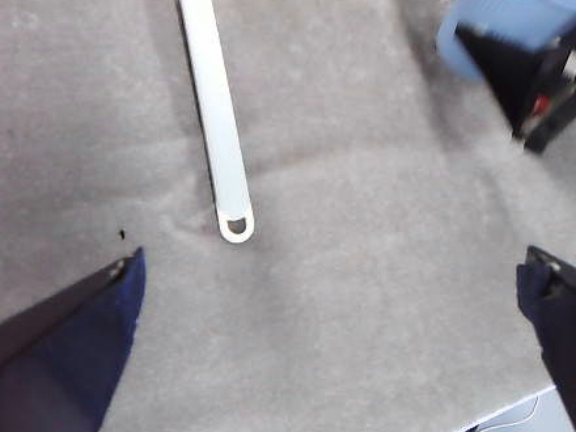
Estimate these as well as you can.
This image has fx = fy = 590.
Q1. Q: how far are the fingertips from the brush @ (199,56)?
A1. I estimate 25.6cm.

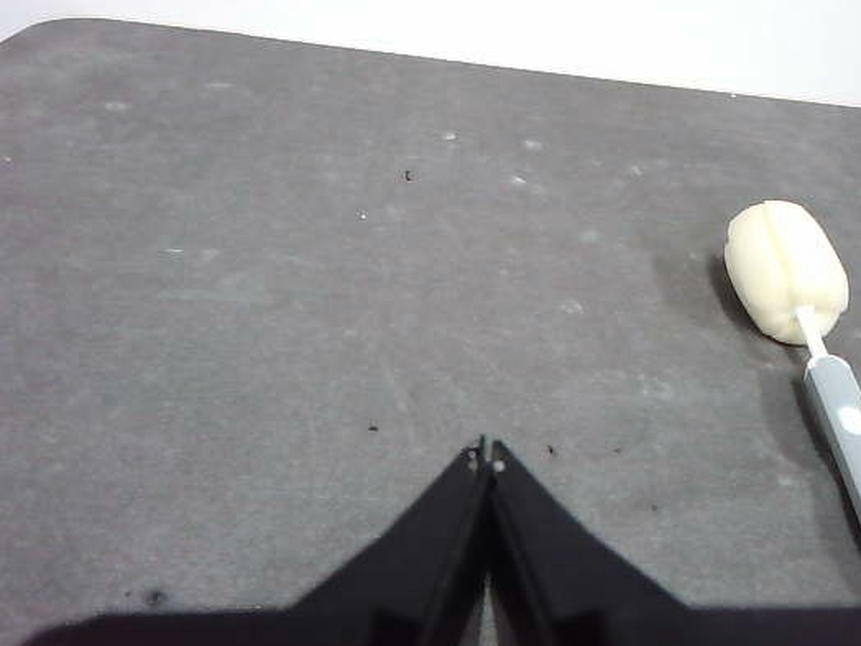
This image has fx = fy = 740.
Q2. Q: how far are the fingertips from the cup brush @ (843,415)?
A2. I estimate 23.7cm.

